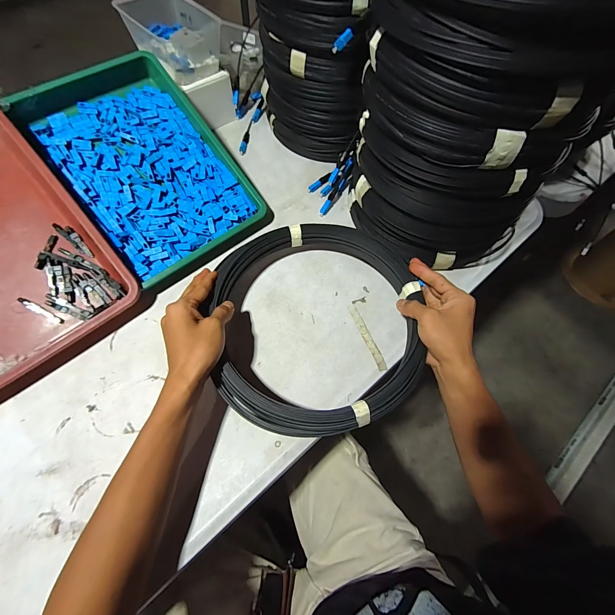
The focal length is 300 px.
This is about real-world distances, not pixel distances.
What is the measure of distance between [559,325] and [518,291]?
0.20 meters

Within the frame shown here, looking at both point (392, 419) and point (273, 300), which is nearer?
point (273, 300)

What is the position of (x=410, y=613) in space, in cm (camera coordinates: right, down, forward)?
(10.1, 30.1, 29.7)

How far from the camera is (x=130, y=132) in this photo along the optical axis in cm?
47.2

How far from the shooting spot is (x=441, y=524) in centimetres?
92.4

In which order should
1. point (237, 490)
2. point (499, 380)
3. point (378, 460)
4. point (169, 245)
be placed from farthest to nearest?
1. point (499, 380)
2. point (378, 460)
3. point (169, 245)
4. point (237, 490)

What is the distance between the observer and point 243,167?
57.9cm

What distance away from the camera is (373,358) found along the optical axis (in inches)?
16.15

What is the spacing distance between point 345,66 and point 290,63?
0.09m

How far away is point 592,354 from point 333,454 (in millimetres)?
1257

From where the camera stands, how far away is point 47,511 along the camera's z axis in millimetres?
322

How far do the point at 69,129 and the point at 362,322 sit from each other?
0.52 m

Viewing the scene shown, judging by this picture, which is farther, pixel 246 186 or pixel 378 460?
pixel 378 460

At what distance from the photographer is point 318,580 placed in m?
0.43

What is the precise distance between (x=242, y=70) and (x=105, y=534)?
0.79m

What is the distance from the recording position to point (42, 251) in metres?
0.41

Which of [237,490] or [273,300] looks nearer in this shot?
[237,490]

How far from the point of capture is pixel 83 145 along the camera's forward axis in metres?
0.45

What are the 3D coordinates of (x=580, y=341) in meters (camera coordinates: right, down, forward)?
(1.093, 0.137, 1.208)

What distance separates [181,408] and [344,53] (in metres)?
0.52

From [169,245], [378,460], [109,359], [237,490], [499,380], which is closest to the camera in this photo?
[237,490]

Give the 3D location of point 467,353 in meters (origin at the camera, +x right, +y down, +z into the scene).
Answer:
(0.176, 0.050, 0.332)

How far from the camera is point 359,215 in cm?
48.5
